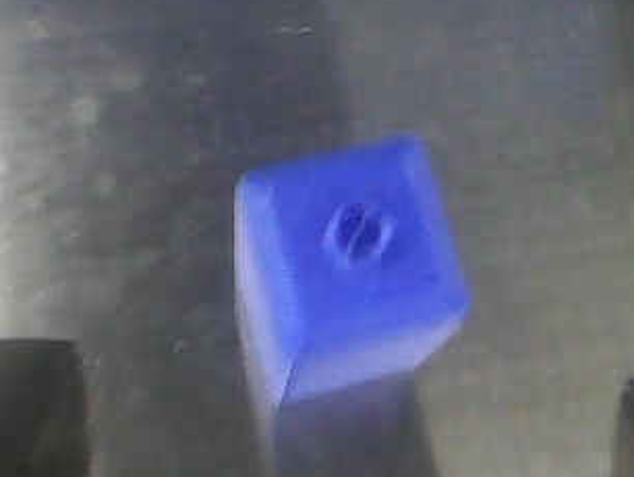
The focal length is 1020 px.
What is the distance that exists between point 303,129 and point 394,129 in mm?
28

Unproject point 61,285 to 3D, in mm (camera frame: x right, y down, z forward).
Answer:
(-72, 13, 290)

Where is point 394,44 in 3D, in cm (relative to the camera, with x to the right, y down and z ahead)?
(2.5, -6.2, 32.3)

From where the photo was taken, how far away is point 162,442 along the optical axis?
28.2 centimetres

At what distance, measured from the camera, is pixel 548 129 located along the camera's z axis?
320 millimetres

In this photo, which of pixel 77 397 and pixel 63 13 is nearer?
pixel 77 397

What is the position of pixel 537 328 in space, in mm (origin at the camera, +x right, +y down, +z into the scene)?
(65, 26, 301)

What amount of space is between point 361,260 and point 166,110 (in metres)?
0.11

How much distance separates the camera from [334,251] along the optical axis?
22.8 cm

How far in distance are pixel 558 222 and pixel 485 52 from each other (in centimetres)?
6.0

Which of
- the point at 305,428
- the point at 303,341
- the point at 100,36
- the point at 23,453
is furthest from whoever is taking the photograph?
the point at 100,36

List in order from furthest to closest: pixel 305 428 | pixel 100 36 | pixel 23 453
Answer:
pixel 100 36, pixel 305 428, pixel 23 453

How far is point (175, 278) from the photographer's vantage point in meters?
0.29

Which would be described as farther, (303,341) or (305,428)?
(305,428)

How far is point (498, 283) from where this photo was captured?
0.30m

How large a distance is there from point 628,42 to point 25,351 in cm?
27.2

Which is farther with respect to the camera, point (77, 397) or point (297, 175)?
point (297, 175)

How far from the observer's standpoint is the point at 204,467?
281 mm

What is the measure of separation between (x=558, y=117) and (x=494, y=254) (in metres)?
0.05

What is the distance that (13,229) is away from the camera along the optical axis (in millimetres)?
294

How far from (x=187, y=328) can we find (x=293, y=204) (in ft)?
0.25

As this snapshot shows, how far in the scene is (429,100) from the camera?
31.9cm

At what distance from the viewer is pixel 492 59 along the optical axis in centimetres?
32.5
